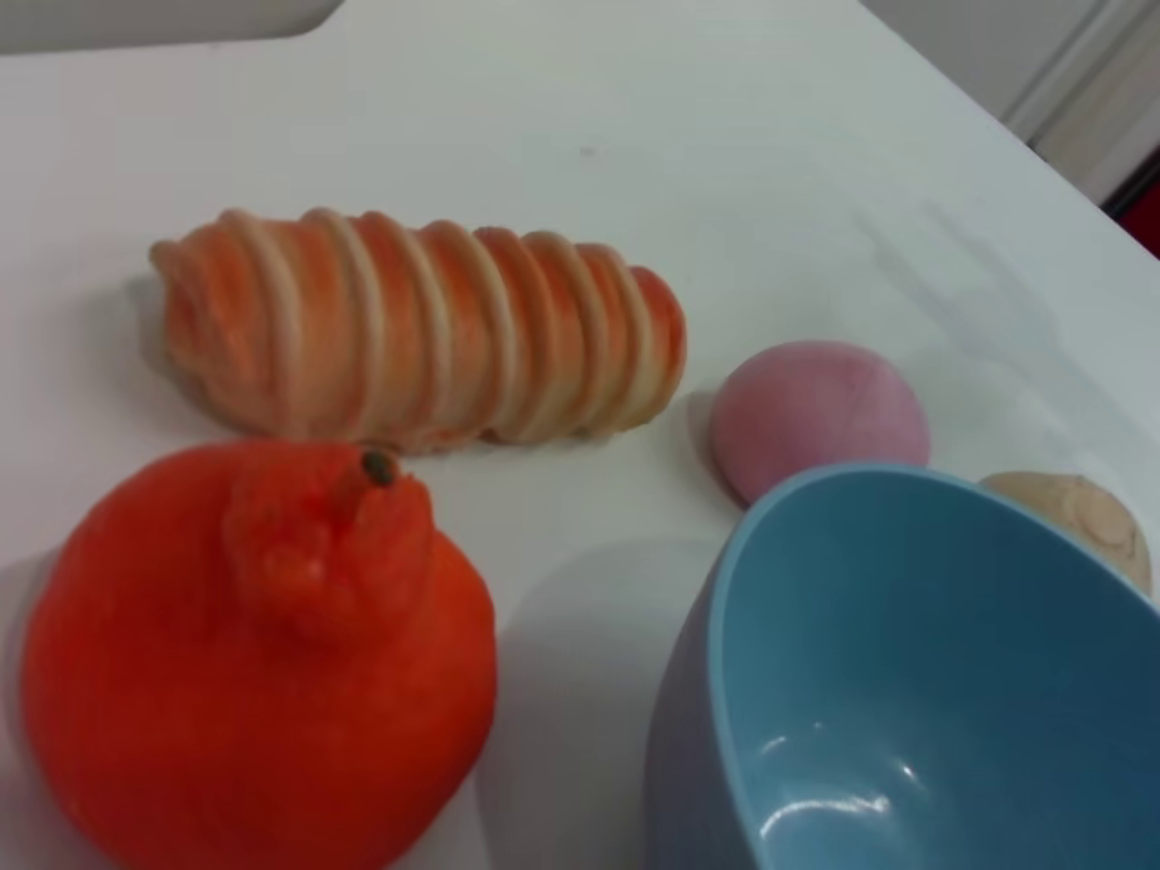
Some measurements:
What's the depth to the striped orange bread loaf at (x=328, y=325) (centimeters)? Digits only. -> 25.4
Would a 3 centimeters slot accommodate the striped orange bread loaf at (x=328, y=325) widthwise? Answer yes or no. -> no
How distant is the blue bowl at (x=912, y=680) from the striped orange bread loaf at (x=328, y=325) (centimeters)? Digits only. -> 16.1
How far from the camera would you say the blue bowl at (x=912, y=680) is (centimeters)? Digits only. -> 26.6
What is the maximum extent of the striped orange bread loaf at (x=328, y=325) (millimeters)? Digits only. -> 138
